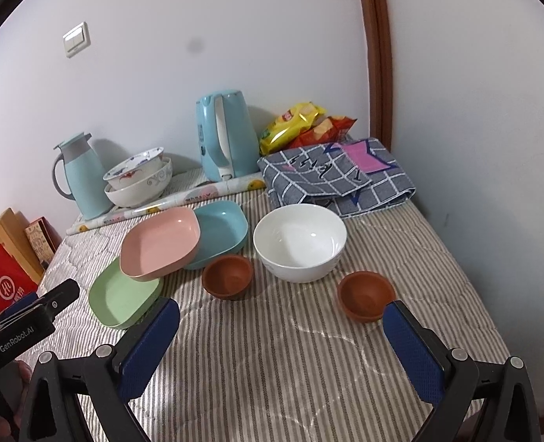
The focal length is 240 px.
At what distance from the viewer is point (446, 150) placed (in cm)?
40.5

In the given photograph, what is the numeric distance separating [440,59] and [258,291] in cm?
55.7

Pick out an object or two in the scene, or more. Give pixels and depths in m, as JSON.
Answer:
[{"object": "brown bowls", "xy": [228, 276], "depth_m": 0.333}, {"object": "white bowl", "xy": [300, 247], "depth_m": 0.346}]

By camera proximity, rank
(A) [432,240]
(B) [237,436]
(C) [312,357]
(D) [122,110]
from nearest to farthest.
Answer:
(B) [237,436], (C) [312,357], (A) [432,240], (D) [122,110]

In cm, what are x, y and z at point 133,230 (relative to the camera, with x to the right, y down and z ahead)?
(-24.7, 1.5, 38.0)

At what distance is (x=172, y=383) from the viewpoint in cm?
22.5

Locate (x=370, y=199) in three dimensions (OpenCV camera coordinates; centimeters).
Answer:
(17.9, -4.1, 41.4)

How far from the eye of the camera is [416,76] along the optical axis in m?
0.416

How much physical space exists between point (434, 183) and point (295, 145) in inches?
13.81

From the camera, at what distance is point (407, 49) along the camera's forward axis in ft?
1.316

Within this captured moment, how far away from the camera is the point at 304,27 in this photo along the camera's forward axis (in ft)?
1.555

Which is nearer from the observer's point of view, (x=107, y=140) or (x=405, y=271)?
(x=405, y=271)

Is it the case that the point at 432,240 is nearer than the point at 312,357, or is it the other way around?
the point at 312,357

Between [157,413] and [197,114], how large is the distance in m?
0.554

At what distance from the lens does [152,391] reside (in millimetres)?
216

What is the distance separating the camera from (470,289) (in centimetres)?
25.0

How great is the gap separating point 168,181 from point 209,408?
50.1cm

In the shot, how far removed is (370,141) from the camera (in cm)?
48.4
